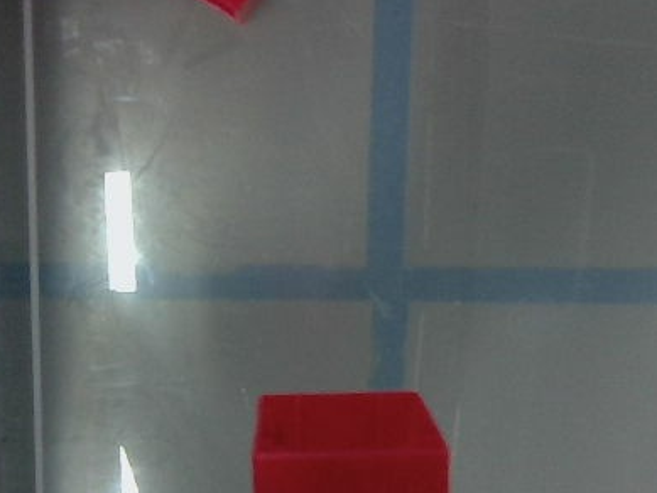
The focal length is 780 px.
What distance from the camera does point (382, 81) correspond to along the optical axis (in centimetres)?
20.3

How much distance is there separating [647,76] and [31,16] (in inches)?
6.15

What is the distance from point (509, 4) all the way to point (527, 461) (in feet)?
0.406

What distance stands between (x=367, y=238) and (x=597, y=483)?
9.7cm

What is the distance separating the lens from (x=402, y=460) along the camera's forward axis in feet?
0.418

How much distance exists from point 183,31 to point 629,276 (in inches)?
5.28

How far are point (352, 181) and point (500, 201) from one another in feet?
0.130

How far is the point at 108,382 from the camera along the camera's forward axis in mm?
210

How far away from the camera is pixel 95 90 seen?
197 mm

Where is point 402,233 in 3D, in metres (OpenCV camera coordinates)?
(0.020, -0.003, 0.210)

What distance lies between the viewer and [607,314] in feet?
0.715

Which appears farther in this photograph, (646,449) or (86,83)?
(646,449)

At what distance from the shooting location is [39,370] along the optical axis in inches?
8.16

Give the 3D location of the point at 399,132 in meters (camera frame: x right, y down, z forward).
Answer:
(0.018, -0.029, 0.205)

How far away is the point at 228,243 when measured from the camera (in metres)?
0.207

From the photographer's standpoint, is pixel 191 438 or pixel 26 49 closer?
pixel 26 49

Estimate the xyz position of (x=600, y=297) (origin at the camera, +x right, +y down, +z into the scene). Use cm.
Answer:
(7.4, 1.4, 21.7)

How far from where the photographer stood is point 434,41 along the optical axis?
0.664 feet

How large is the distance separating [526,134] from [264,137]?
0.223 feet

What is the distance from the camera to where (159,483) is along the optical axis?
0.216 meters
